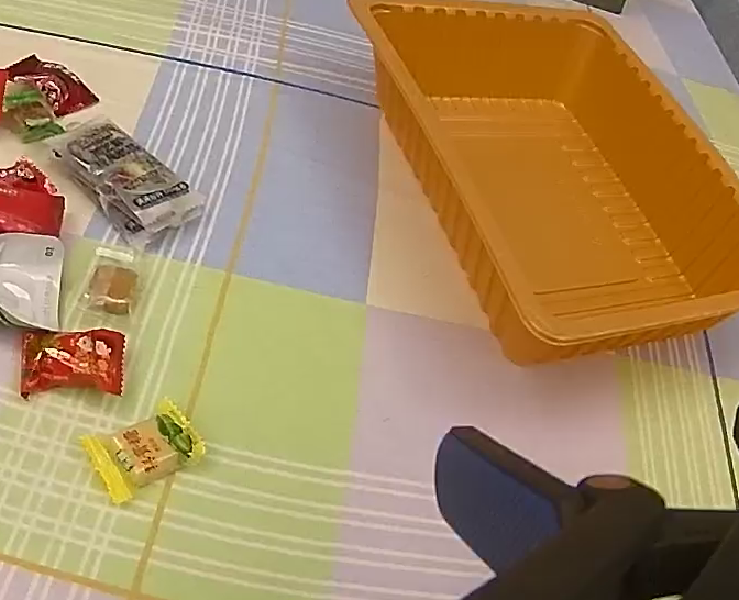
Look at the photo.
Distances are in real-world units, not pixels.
Please estimate how far the spot at (54,284) lies from the spot at (142,2).
28.4 cm.
Let me know whether the spot at (550,139) is farther from the camera than 90 cm.
No.
What's the camera's distance to the spot at (58,80)?
44.3 cm.
Which has more distance from the camera: the spot at (142,2) or the spot at (145,453)?
The spot at (142,2).
What depth does the camera see the spot at (401,533) at?
34.1 cm.
